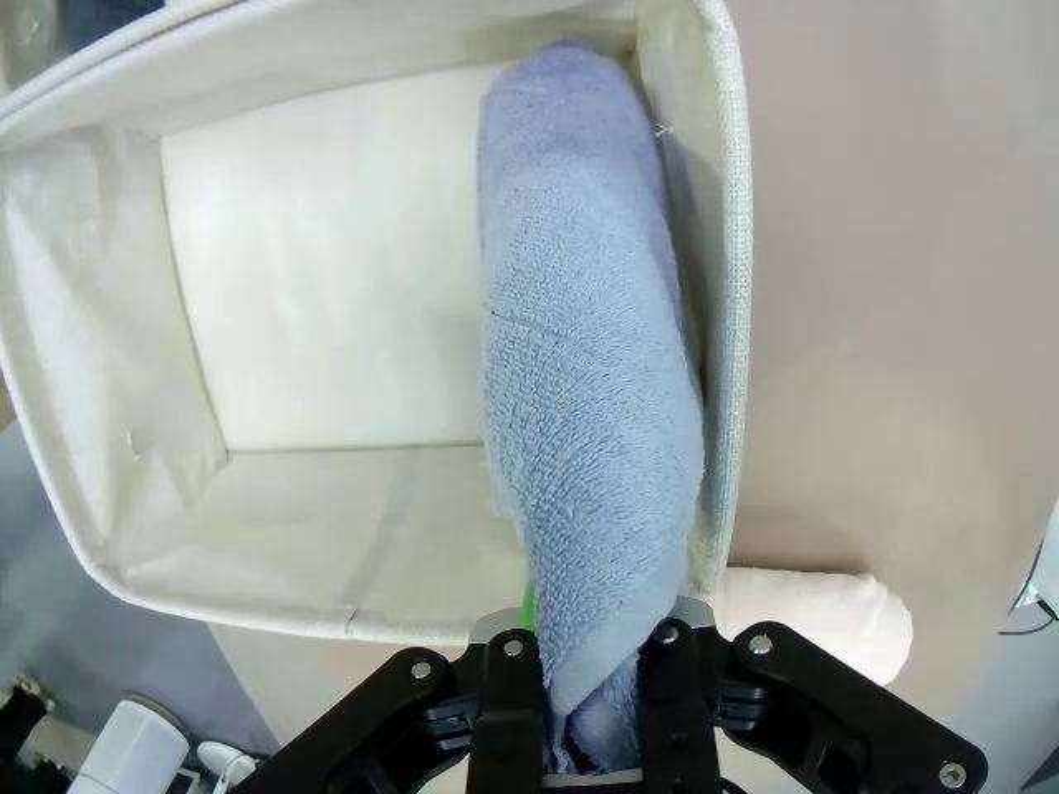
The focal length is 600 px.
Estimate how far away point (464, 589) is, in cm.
22.9
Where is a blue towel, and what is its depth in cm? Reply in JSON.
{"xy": [593, 406], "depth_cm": 11.5}
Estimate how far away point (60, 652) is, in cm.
208.0
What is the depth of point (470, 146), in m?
0.264
